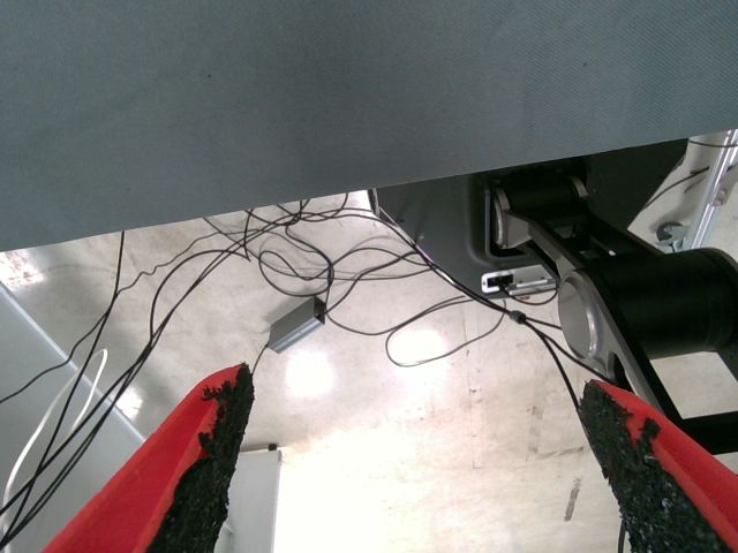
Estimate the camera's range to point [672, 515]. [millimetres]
68
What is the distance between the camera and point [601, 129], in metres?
0.21
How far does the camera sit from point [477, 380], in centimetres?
179
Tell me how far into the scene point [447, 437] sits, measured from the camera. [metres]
2.06
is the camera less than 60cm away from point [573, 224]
no
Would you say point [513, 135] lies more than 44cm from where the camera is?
no
